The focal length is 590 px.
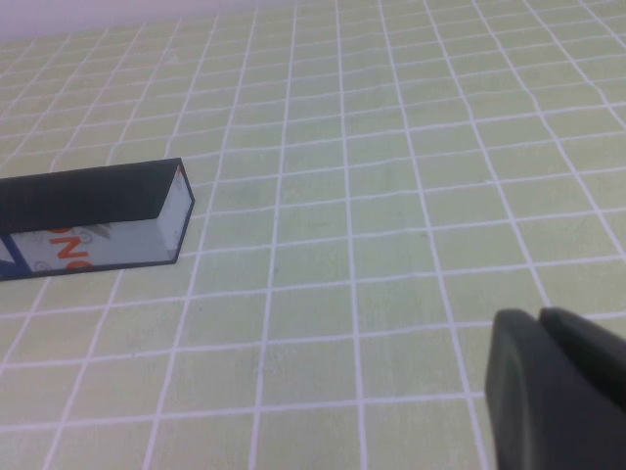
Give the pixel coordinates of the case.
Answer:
[93, 220]

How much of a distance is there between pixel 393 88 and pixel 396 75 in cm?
2.2

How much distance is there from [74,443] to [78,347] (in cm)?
6.3

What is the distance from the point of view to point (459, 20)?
575mm

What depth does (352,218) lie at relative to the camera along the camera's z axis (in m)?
0.38

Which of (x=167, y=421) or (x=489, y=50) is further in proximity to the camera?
(x=489, y=50)

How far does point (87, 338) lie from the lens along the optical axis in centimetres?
33.8

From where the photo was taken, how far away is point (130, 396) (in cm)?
30.3

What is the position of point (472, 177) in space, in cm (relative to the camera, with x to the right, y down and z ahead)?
(10.5, -4.5, 38.5)

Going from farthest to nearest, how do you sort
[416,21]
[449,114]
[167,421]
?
1. [416,21]
2. [449,114]
3. [167,421]

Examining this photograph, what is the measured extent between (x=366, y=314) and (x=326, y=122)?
201 mm

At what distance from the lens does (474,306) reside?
308 mm

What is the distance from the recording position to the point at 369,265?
1.127 feet

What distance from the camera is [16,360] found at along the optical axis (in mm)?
333

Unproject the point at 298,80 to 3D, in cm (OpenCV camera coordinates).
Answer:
(-1.1, -14.8, 52.7)

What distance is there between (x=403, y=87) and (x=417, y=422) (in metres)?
0.31

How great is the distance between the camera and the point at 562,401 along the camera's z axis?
0.262 feet

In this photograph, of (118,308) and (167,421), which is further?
(118,308)
